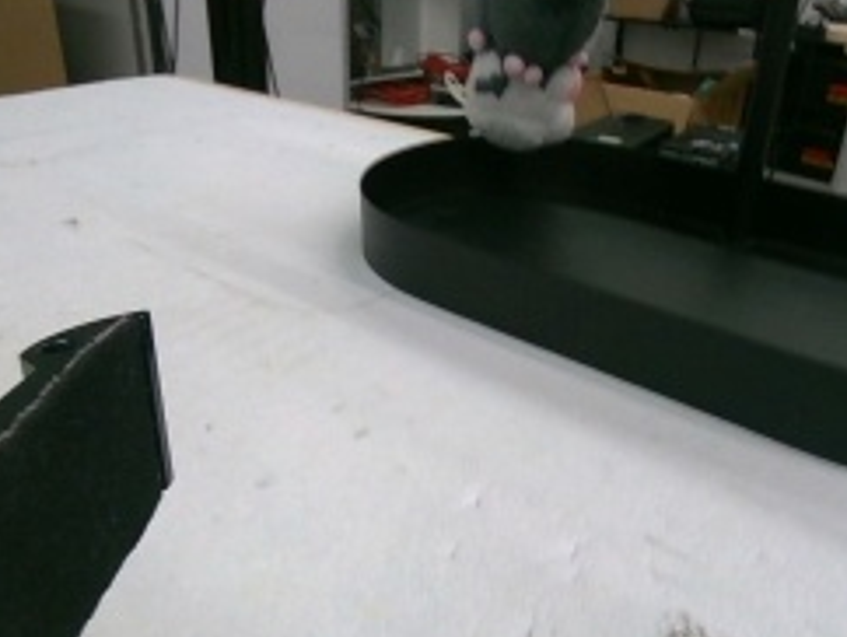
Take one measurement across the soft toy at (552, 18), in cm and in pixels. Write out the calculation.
Physical size: about 5.3 cm
Opposite edges: (480, 4), (596, 27)
Size in the image = sqrt((596 - 480)^2 + (27 - 4)^2) = 118 px
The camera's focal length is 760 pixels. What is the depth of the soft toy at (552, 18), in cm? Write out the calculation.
Distance = focal length * physical size / size in the image = 760 * 5.3 / 118 = 34.1 cm
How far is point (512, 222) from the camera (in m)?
0.37
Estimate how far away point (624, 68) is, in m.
2.78
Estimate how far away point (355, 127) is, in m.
0.54
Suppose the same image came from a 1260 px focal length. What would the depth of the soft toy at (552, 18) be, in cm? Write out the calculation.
Distance = focal length * physical size / size in the image = 1260 * 5.3 / 118 = 56.6 cm
